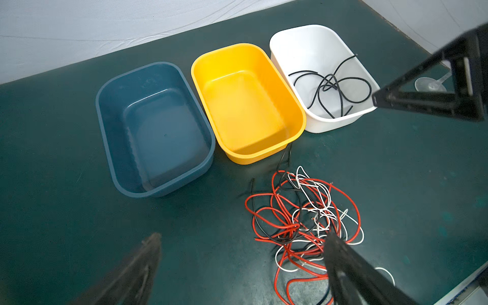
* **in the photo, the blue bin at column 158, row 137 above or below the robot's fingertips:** Above
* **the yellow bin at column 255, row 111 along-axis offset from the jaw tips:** 30.8cm
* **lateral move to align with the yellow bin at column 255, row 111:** Right 3.0cm
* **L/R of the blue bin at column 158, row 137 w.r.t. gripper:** Left
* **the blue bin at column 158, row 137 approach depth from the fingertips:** 26.1cm
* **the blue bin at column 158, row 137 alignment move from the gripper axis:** Left 17.1cm, down 5.2cm
